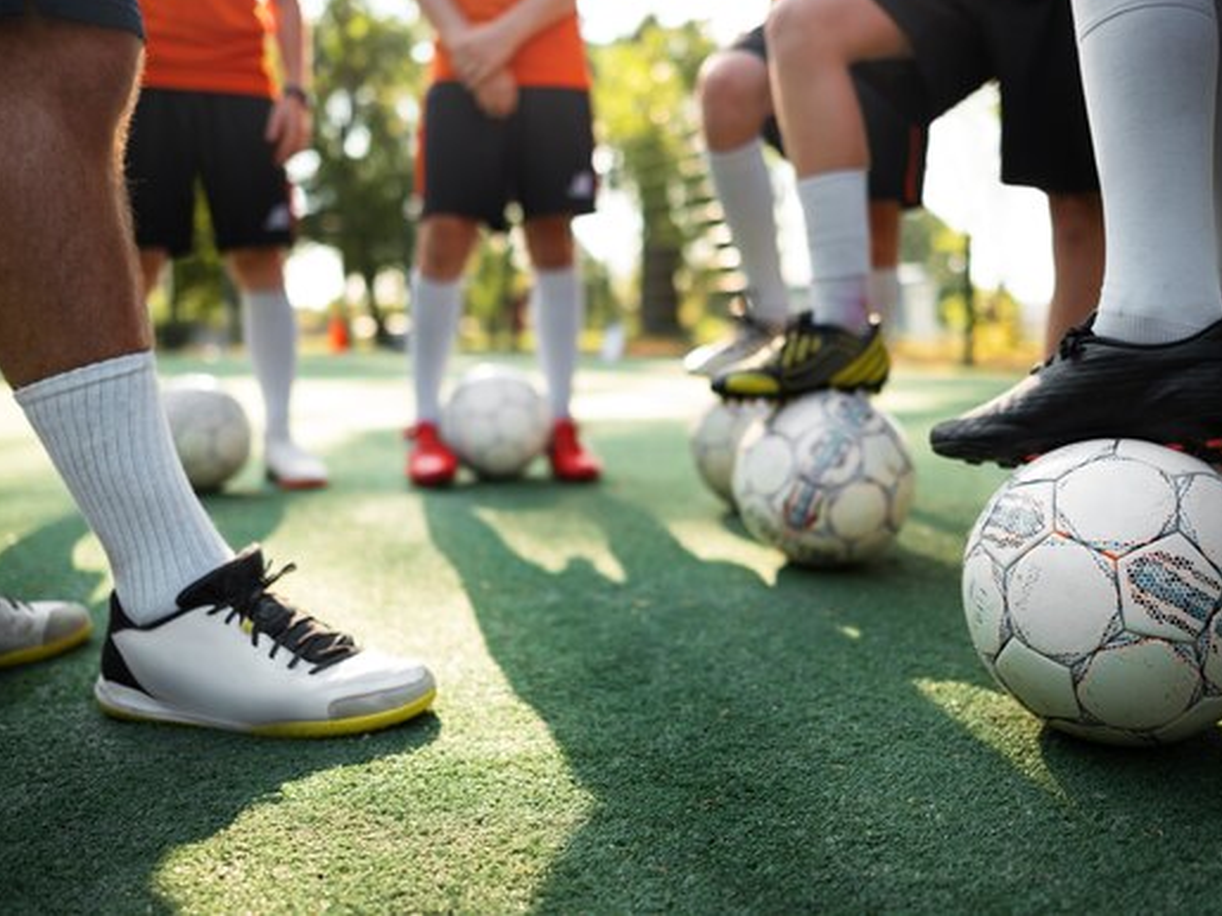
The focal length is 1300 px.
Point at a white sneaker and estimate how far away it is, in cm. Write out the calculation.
Pixel: (252, 665)
Endpoints: (105, 644), (433, 689)
Span in the image = sqrt((433 - 105)^2 + (689 - 644)^2) = 331 px
Physical span: about 24.5 cm
Depth = focal length * physical span / span in the image = 1300 * 24.5 / 331 = 96.2 cm
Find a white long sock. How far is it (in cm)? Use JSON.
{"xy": [1152, 138], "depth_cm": 91.6}
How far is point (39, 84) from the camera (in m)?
0.87
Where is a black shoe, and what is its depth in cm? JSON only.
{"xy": [1121, 399], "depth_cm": 92.1}
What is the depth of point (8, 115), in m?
0.86
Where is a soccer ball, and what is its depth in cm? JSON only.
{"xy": [1123, 592], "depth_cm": 83.2}
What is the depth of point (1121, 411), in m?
0.92
